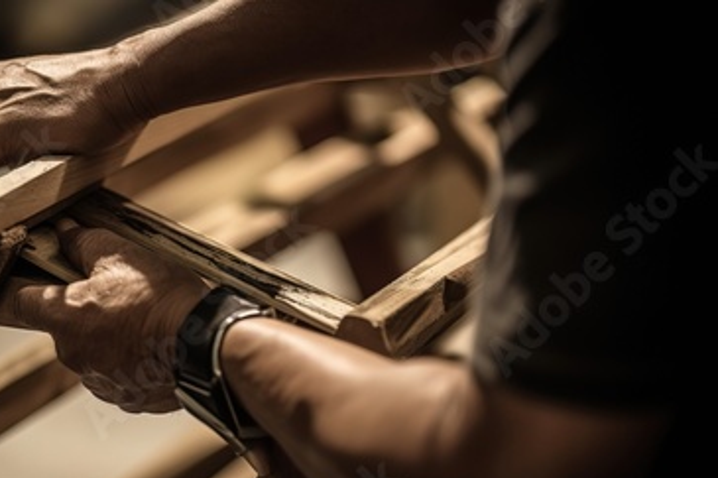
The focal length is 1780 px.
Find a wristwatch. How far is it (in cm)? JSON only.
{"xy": [209, 372], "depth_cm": 99.0}
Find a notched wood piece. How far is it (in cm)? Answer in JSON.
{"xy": [419, 299], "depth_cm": 105.0}
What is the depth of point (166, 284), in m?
1.05
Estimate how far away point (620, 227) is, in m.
0.86
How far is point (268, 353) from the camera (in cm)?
97.3
